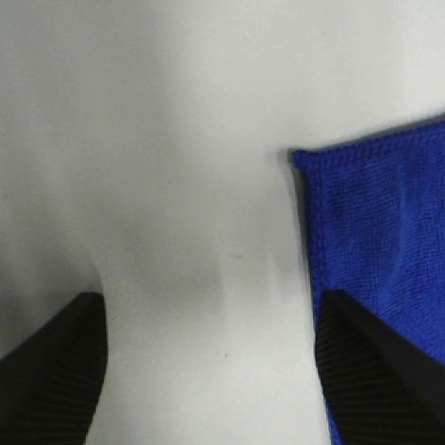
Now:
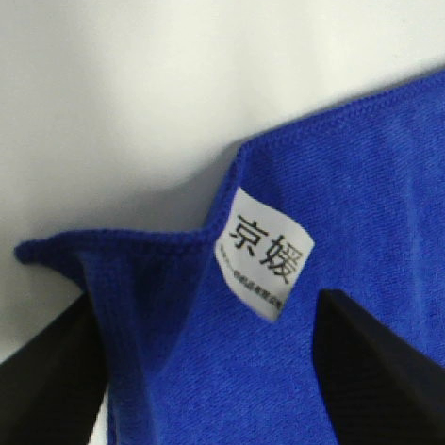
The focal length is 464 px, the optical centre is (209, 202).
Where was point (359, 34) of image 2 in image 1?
out of view
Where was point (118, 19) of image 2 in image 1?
out of view
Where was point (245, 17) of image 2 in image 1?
out of view
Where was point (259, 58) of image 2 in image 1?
out of view
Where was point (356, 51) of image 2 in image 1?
out of view
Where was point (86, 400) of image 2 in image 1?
on the gripper
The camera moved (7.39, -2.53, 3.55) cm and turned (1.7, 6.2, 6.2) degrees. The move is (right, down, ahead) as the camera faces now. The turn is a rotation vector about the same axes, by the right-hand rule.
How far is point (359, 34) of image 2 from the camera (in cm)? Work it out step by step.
Same point in image 1: out of view, so can't triangulate
Estimated depth ≈ 14.3 cm
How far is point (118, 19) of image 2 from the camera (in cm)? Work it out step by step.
Same point in image 1: out of view, so can't triangulate
Estimated depth ≈ 11.2 cm
